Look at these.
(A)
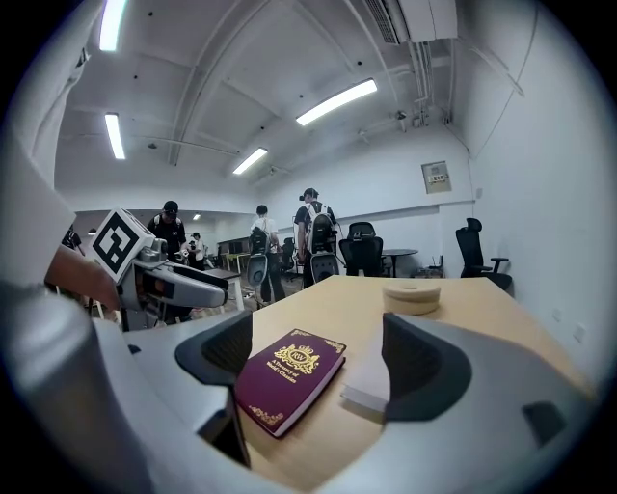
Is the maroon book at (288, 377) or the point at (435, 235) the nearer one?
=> The maroon book at (288, 377).
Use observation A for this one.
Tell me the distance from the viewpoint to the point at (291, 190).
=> About 4.00 m.
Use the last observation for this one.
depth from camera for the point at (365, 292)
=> About 0.70 m.
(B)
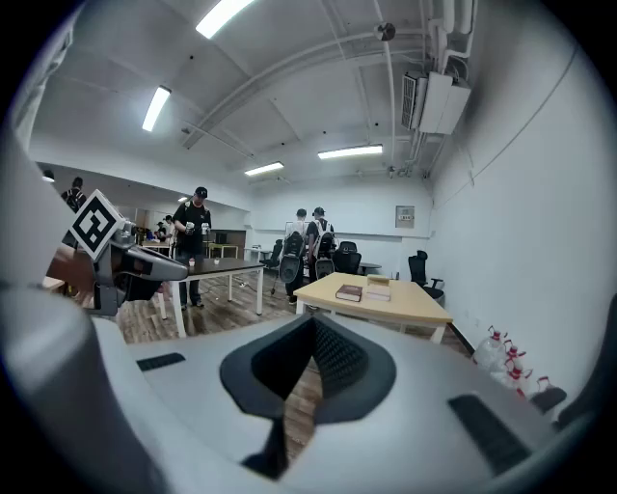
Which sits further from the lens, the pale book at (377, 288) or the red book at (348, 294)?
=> The pale book.
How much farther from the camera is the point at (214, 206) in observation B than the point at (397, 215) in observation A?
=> 3.59 m.
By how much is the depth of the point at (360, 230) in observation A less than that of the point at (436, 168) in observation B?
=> 0.79 m.
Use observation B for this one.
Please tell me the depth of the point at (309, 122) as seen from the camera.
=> About 2.37 m.
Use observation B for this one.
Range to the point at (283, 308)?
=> About 2.22 m.
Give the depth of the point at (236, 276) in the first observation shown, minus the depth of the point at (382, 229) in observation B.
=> -2.06 m.
